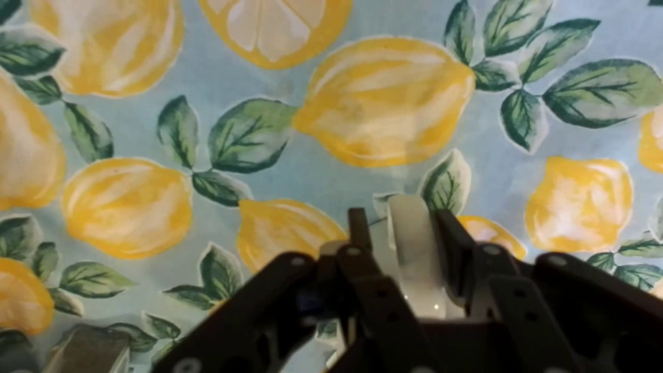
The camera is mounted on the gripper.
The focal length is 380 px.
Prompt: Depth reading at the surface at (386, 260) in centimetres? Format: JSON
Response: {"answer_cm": 19}

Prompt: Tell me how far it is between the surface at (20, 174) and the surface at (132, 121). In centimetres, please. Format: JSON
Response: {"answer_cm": 8}

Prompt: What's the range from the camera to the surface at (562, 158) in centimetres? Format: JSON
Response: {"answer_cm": 20}

